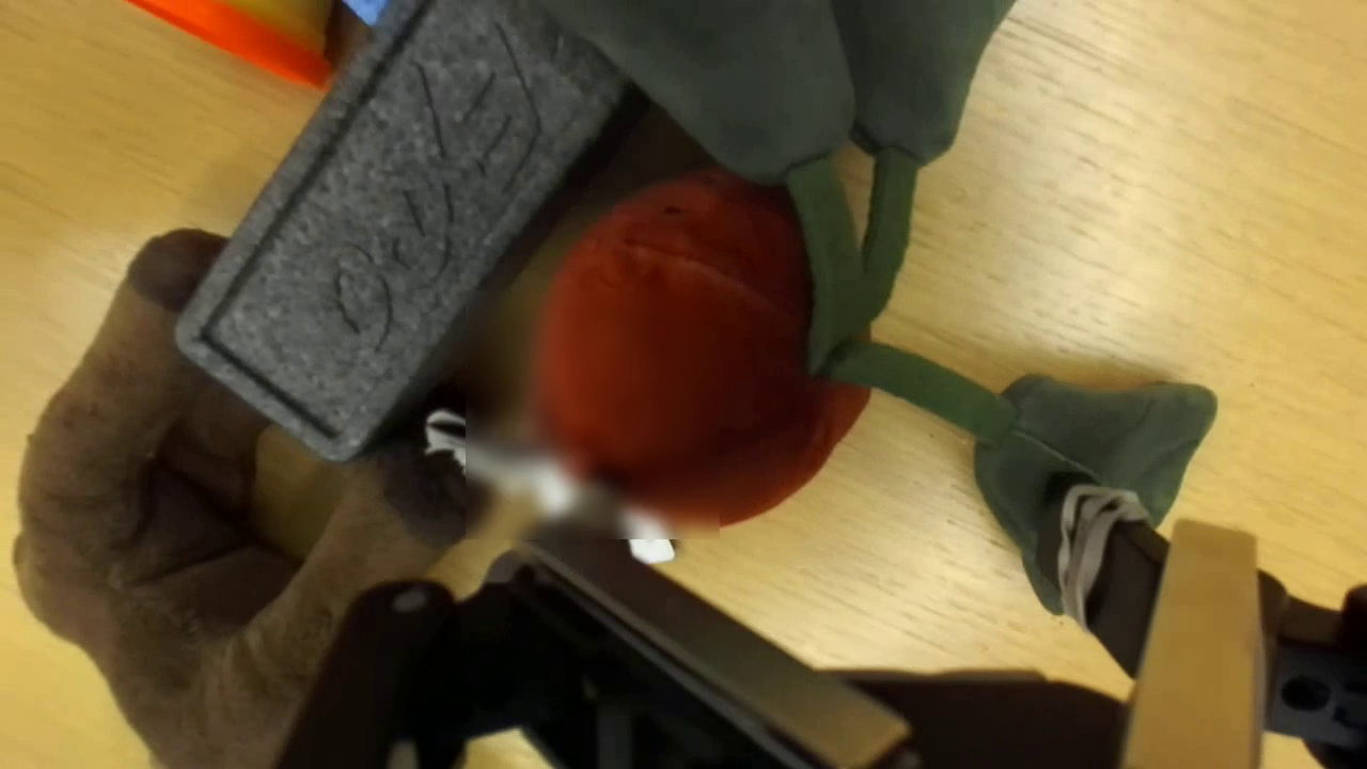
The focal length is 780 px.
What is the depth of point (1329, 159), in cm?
19.1
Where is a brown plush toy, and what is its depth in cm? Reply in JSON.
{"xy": [118, 533], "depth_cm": 19.8}
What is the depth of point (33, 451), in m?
0.19
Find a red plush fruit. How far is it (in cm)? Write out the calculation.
Location: (685, 351)
Endpoints: (536, 421), (812, 306)
Size in the image = sqrt((812 - 536)**2 + (421 - 306)**2) = 299 px
Actual size ~ 5.8 cm
Depth = focal length * actual size / size in the image = 780 * 5.8 / 299 = 15.1 cm
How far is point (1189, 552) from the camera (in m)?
0.12
